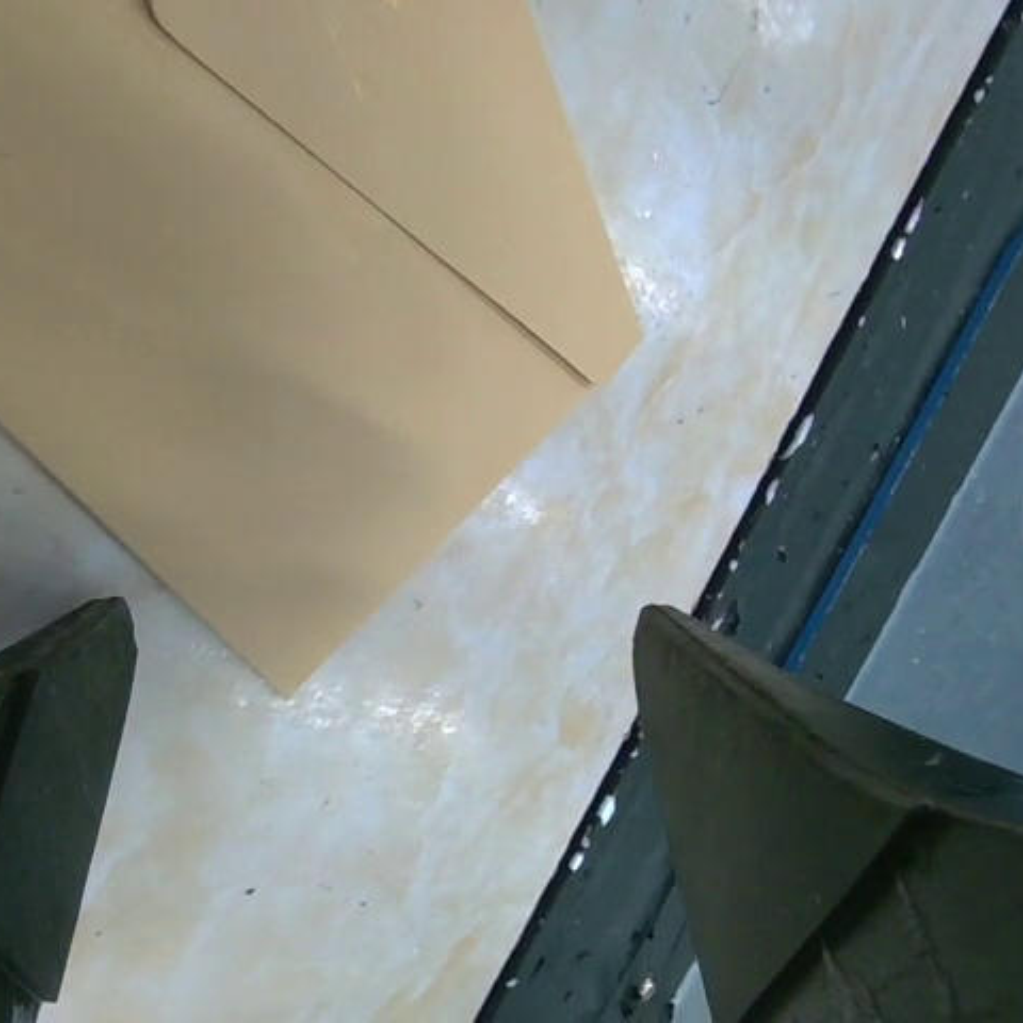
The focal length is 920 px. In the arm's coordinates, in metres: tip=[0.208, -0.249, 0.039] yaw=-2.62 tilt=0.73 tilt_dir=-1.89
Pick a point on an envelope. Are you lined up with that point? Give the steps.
Envelope: at (214, 218)
Where the gripper would land if it went straight down: (286, 561)
Error right in the picture ≈ -0.011 m
Error up in the picture ≈ 0.063 m
Picture right, in the arm's axes = (cos(yaw), sin(yaw)) = (cos(-2.62), sin(-2.62)) = (-0.867, -0.498)
Picture up, in the arm's axes = (-sin(yaw), cos(yaw)) = (0.498, -0.867)
Move = error right × picture right + error up × picture up = -0.011 × (-0.867, -0.498) + 0.063 × (0.498, -0.867) = (0.041, -0.049) m
Goal = tip + move = (0.208, -0.249) + (0.041, -0.049) = (0.249, -0.298) m
Length of the move = √(0.041² + (-0.049)²) = 0.064 m
Lined up (within 0.02 m)? 0.064 ≥ 0.02, so no
